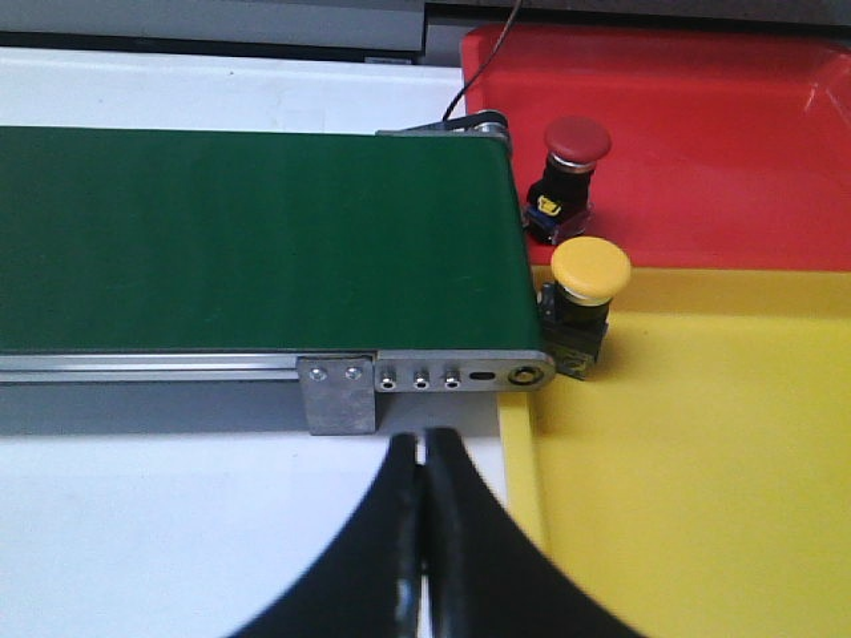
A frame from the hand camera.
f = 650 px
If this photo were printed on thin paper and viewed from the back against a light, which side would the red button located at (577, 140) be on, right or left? Left.
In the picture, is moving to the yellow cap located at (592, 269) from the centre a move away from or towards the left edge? Away from.
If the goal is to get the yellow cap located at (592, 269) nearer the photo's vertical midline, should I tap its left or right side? Right.
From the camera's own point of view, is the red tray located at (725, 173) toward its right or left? Right.
